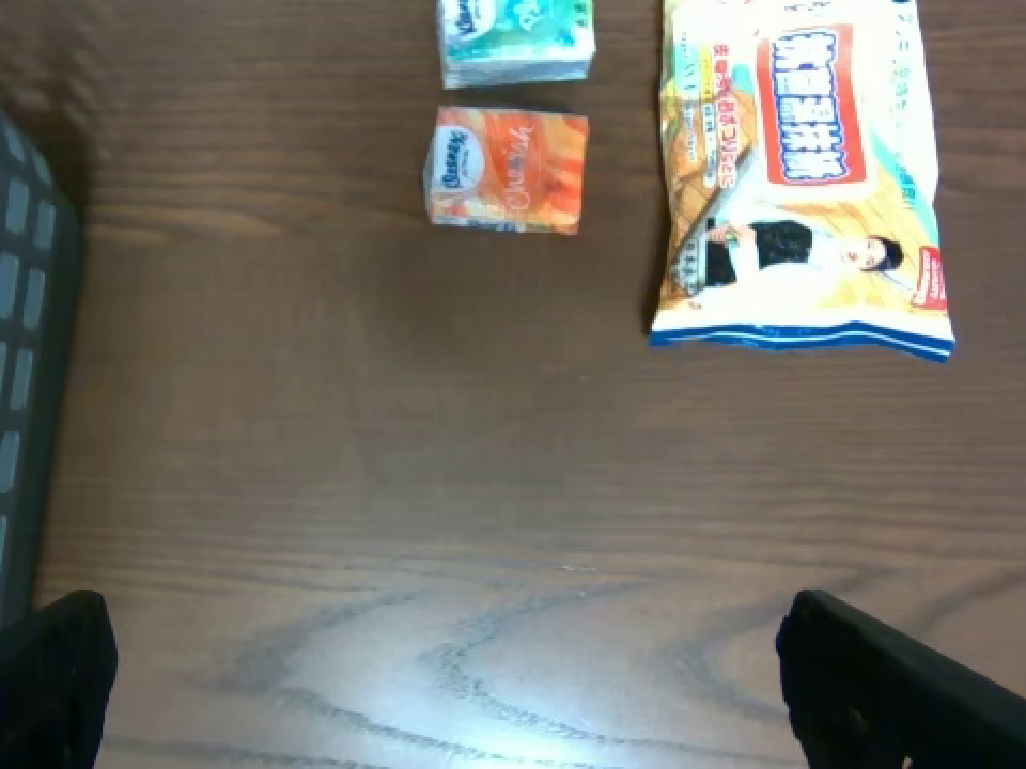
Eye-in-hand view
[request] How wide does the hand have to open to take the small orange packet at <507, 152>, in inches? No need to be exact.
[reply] Looks like 3 inches.
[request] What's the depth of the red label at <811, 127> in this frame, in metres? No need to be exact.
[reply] The camera is 0.31 metres from the red label at <811, 127>.
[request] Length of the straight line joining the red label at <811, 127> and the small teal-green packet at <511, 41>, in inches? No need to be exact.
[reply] The distance is about 6 inches.
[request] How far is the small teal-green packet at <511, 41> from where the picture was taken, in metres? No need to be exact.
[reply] About 0.33 metres from the camera.
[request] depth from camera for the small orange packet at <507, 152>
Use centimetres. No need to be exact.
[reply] Its depth is about 33 centimetres.
